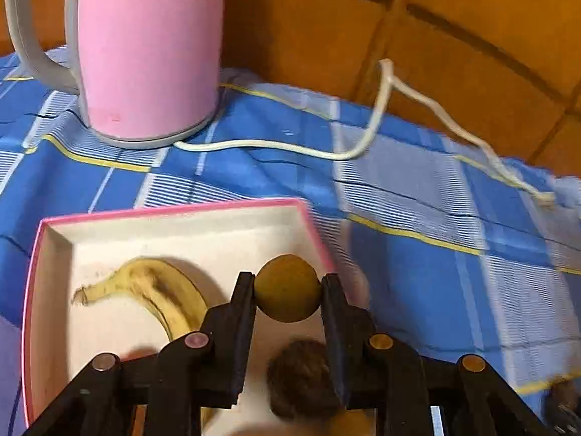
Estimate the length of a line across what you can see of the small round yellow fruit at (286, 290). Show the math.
True size ≈ 2.5 cm
Edge pixels: (273, 258), (299, 320)
Size in the image = √((299 - 273)² + (320 - 258)²) = 67 px
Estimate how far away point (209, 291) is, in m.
0.19
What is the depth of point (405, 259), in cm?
25.0
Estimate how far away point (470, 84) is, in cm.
38.5
